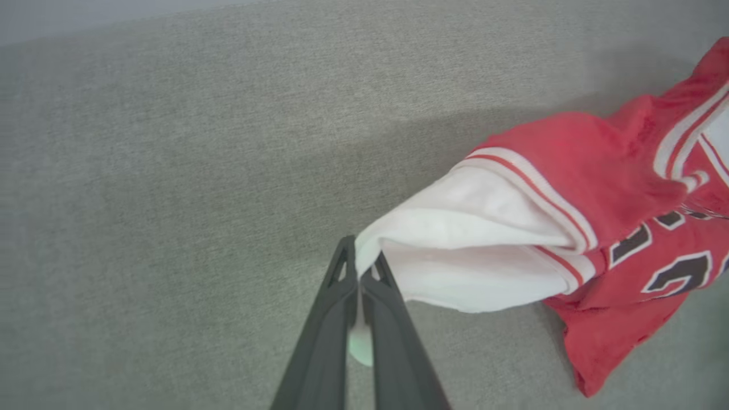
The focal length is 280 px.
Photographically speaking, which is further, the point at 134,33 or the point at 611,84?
the point at 611,84

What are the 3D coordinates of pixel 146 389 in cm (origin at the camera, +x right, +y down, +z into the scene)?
(-12.8, 11.3, 15.6)

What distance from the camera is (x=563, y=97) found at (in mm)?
250

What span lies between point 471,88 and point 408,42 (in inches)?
2.55

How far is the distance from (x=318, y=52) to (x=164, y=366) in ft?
0.77

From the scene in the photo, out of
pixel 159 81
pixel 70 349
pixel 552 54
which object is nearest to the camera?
pixel 70 349

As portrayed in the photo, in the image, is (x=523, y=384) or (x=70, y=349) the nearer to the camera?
(x=70, y=349)

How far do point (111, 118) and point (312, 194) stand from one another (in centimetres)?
14.3

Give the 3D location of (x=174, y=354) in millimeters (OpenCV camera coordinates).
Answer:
(-112, 94, 161)

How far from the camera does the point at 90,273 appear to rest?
161 mm

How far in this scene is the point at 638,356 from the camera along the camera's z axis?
22.3 cm

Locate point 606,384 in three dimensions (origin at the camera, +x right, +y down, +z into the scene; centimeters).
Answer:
(19.6, 15.2, 21.3)

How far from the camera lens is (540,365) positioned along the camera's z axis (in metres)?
0.20

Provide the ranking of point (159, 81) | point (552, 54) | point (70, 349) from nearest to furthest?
1. point (70, 349)
2. point (159, 81)
3. point (552, 54)

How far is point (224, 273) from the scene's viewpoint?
17.2cm

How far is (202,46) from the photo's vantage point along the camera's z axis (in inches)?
7.87

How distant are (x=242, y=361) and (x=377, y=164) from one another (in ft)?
0.50

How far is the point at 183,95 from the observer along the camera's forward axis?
7.46 inches

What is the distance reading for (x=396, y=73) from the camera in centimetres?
22.1

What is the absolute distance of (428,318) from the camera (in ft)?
0.62

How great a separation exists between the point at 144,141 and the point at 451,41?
248 millimetres

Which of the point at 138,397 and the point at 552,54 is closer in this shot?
the point at 138,397

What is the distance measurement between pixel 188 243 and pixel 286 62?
14.3 cm
